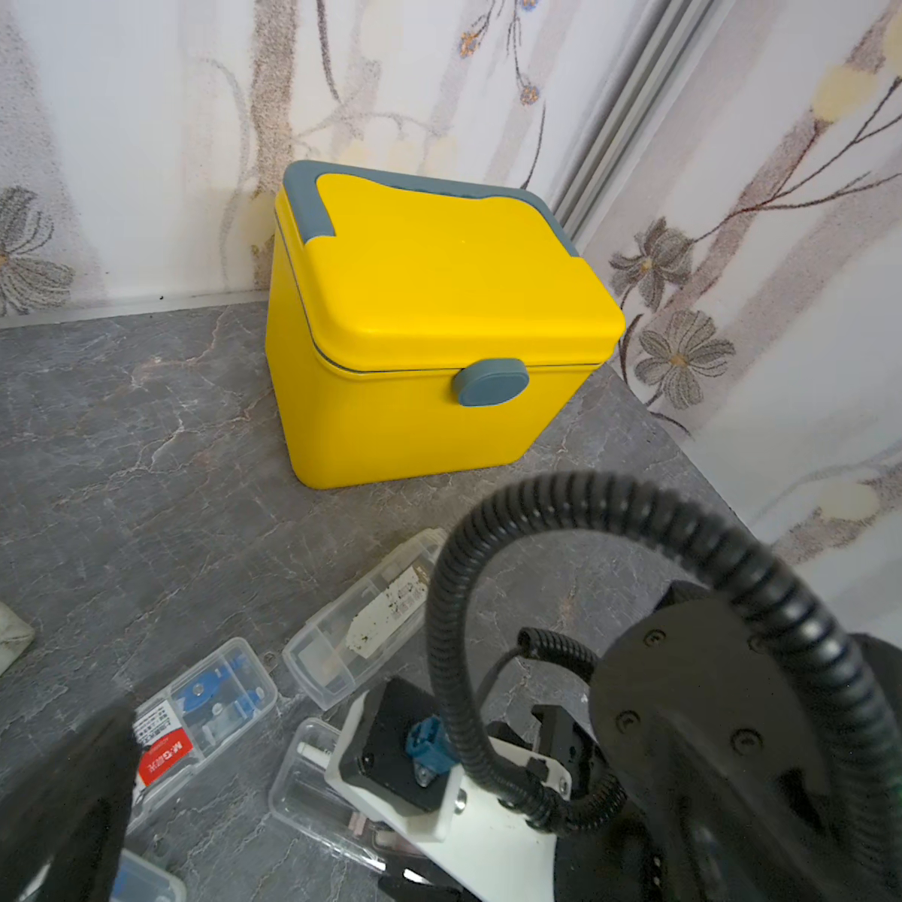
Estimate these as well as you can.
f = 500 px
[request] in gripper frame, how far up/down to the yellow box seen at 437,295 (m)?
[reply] Move 0.033 m up.
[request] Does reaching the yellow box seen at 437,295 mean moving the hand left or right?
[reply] I'd say right.
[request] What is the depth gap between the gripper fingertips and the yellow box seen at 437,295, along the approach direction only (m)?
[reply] It's 0.217 m.
